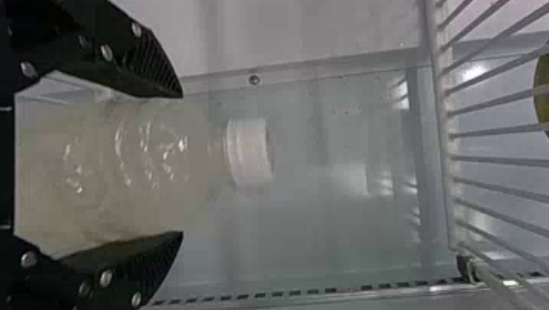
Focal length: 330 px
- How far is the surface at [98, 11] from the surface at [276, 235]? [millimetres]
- around 231 mm
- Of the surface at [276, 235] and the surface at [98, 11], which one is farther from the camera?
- the surface at [276, 235]
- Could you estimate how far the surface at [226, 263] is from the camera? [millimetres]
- around 312 mm
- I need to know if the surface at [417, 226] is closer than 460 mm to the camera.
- yes
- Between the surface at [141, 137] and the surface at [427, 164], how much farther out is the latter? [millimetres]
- around 145 mm
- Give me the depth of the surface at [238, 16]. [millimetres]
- around 286 mm
